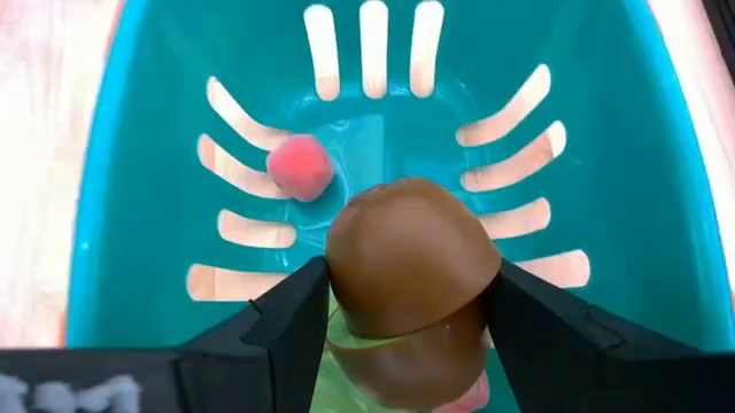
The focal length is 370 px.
[request] What gripper opening do I need for the brown kiwi at (411, 252) in m?
[reply] ~0.041 metres
[request] distance camera the brown kiwi at (411, 252)
In m, please.
[reply] ~0.087 metres
